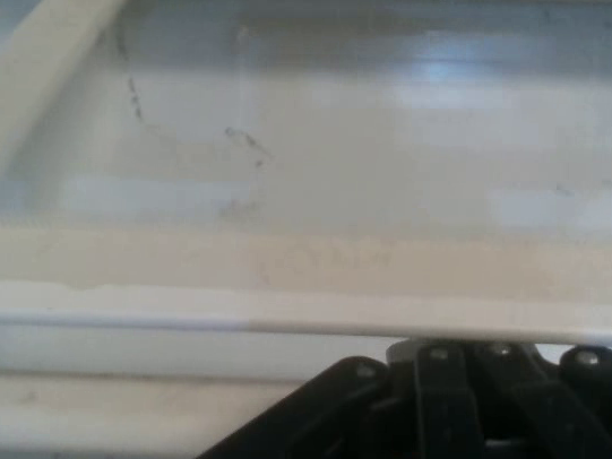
| the spot at pixel (516,205) distance from lens | 12.8 in |
| line length the spot at pixel (574,198) to the spot at pixel (391,13) | 5.7 in |
| camera-to-spot at pixel (587,80) distance | 13.9 in |
| the spot at pixel (391,13) rearward offset from the spot at pixel (574,198) | 2.2 in |
